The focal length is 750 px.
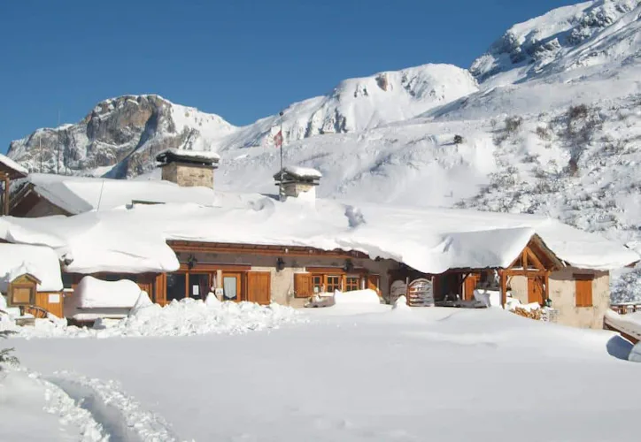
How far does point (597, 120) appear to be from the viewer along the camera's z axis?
55438mm

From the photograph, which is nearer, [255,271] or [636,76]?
[255,271]

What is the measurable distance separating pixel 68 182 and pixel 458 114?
57233 millimetres

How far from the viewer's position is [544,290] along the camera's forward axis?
20750mm

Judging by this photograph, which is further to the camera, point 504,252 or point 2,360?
point 504,252

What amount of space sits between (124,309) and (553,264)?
1146cm

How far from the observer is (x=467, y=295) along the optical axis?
72.1 ft

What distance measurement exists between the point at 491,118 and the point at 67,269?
52197mm

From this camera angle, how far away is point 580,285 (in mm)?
22812

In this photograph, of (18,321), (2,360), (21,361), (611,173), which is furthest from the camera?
(611,173)

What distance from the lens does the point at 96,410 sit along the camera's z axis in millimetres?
7121

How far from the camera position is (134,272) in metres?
16.5

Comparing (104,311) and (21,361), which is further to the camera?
(104,311)

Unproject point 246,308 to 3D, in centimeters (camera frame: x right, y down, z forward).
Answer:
(-144, 172, 1470)

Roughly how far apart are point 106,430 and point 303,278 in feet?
41.9

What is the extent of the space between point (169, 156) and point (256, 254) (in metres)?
5.45

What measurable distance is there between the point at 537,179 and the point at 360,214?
96.7ft

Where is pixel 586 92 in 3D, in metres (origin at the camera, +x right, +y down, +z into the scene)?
(23.22, -11.24, 65.75)

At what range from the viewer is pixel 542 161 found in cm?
5131

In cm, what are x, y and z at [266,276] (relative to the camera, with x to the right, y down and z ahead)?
(-133, 138, 1873)

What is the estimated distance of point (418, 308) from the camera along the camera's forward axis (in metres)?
18.0

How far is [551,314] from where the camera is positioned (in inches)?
827

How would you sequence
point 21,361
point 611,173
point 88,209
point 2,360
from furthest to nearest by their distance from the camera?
point 611,173 → point 88,209 → point 21,361 → point 2,360
